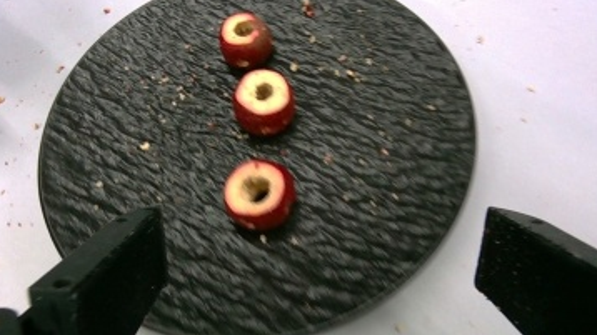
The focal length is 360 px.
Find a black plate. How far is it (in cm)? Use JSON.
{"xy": [376, 150], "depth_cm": 17.4}
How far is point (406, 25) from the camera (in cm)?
19.3
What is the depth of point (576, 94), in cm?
19.1
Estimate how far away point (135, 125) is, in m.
0.193
